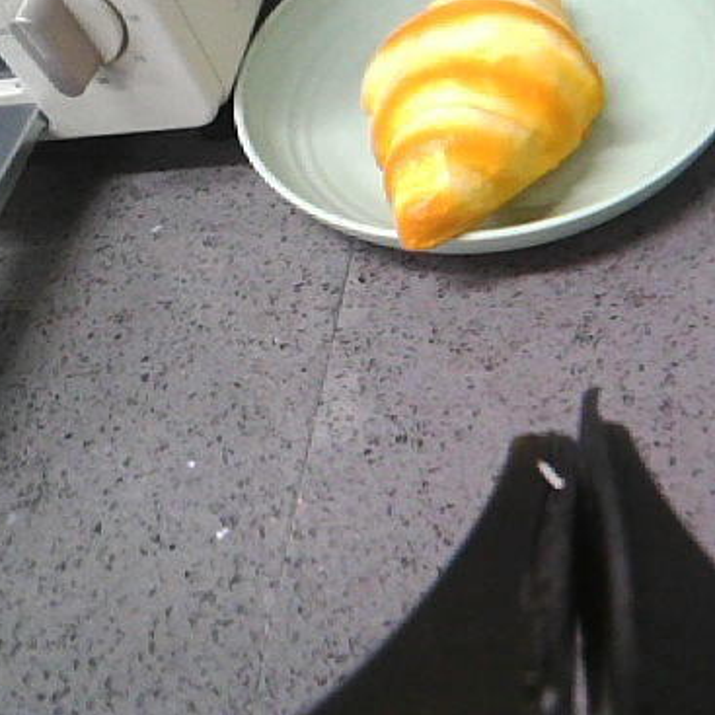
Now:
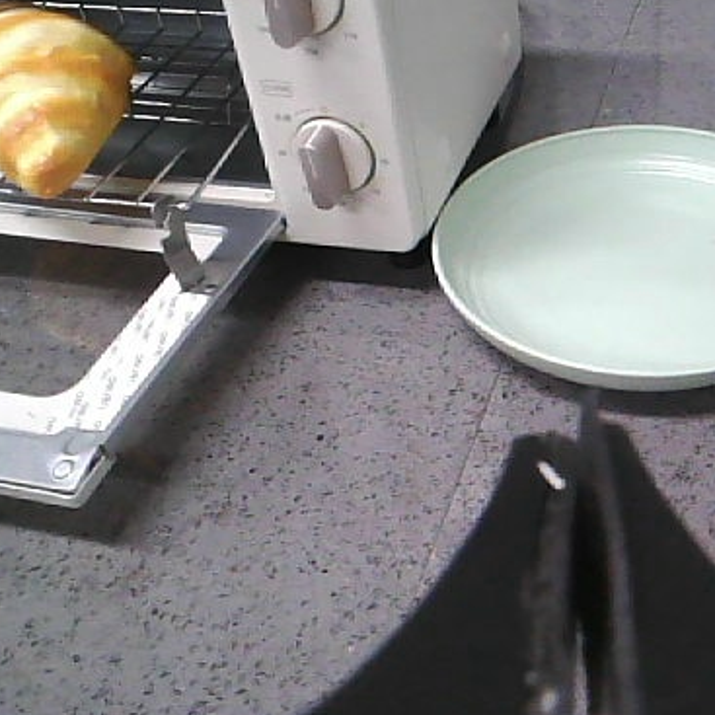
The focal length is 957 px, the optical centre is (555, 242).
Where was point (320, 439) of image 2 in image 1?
[145, 379]
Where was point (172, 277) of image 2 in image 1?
out of view
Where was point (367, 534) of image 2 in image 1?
[217, 490]
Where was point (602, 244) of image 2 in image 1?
hidden
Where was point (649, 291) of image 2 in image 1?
hidden
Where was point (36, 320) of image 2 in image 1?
out of view
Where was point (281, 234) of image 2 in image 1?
[44, 133]
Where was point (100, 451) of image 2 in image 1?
out of view
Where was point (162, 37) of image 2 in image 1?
out of view
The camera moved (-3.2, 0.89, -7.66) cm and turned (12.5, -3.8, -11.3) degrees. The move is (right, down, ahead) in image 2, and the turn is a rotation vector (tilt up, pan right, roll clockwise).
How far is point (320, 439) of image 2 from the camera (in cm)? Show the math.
In image 1: (145, 379)
Lens distortion: small
Without the rotation = (145, 379) rotated by (-12.5, 3.8, 11.3) degrees = (161, 513)
Parallax in x = 161 - 320 = -159 px
Pixels from centre = 161 - 555 = -394 px
Depth = (focal length · move right - pixels from centre · move ahead) / parallax = (957 · (-3.2) - (-394) · (-7.66)) / (-159) = (-3062.4 - 3018.04) / (-159) = -6080.44 / (-159) = 38.2 cm
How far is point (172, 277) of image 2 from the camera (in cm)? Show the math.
In image 1: out of view, so can't triangulate
Depth by eye ≈ 41.6 cm
